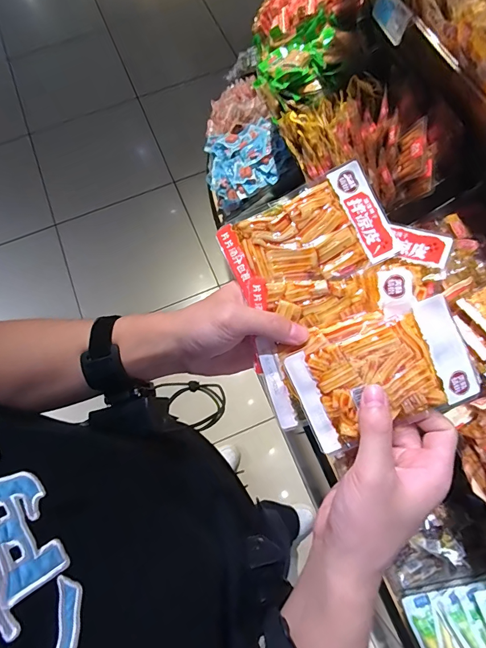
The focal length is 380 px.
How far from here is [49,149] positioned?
6.299 feet

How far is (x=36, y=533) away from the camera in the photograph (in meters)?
0.221

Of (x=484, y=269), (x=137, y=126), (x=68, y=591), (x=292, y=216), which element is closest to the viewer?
(x=68, y=591)

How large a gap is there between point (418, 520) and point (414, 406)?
0.073 metres

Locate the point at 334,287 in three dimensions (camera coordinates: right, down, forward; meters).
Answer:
(0.070, -0.029, 0.288)

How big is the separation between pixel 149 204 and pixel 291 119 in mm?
1242

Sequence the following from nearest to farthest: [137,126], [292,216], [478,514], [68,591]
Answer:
[68,591] → [292,216] → [478,514] → [137,126]

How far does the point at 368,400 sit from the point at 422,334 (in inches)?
2.44

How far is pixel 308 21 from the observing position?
0.798 meters

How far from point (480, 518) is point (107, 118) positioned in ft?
7.229

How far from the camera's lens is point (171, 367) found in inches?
12.98

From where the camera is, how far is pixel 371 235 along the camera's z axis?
291 millimetres

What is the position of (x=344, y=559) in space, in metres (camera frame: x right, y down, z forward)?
(0.065, 0.152, 0.250)

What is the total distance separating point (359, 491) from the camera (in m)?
0.247

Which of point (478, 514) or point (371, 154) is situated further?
point (478, 514)

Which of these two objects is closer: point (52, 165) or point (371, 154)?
point (371, 154)

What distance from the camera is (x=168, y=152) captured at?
2.217 metres

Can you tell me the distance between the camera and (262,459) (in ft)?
4.632

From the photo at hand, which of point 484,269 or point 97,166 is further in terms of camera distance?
point 97,166

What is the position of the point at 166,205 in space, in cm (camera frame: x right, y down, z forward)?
(-37.7, -58.8, 182.7)

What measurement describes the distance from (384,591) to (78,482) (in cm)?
87.4

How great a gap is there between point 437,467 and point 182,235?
5.763ft

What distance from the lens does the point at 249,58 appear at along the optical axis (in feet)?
3.546
